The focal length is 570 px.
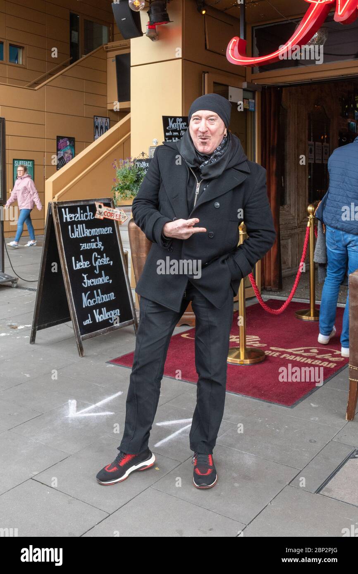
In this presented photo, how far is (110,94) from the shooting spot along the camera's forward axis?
1712 cm

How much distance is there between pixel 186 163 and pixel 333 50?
4575 millimetres

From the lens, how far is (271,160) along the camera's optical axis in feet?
24.5

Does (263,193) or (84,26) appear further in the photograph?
(84,26)

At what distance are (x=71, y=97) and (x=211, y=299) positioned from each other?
48.9 feet

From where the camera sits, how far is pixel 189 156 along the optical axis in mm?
2721

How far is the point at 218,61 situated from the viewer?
6824 millimetres

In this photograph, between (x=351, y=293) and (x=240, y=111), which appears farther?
(x=240, y=111)

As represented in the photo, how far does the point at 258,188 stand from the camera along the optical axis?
9.26 ft

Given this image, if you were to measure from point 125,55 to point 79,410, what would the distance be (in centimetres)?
1477

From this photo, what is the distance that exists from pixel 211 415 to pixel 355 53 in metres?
5.06

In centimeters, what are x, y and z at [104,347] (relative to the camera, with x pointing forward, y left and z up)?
(530, 70, -56)

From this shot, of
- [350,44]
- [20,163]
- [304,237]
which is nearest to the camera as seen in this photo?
[350,44]

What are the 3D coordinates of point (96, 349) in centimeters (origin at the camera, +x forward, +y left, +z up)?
(521, 76, -58)

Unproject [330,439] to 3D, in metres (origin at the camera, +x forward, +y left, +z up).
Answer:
(3.43, -0.92, -0.93)

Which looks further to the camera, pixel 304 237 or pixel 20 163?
pixel 20 163

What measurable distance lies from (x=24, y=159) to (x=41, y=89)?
6.51ft

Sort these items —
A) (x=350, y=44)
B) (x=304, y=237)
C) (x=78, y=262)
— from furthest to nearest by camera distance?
(x=304, y=237) → (x=350, y=44) → (x=78, y=262)

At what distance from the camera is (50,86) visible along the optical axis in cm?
1559

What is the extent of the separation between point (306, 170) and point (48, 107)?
9.10m

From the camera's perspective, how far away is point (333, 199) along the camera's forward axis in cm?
488

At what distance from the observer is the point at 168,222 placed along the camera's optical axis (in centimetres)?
266

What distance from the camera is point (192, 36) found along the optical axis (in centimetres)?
645
